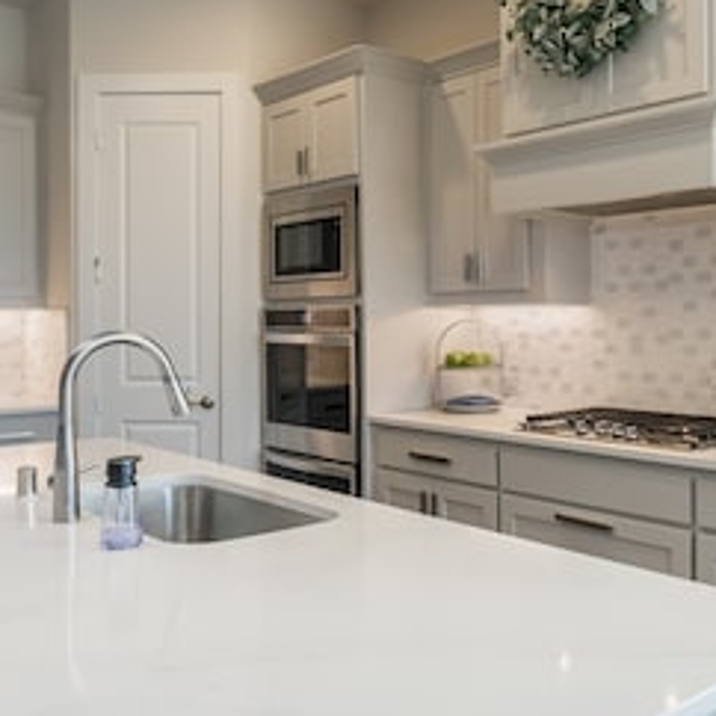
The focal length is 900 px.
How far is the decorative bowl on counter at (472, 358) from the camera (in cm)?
371.5
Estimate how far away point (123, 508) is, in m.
1.64
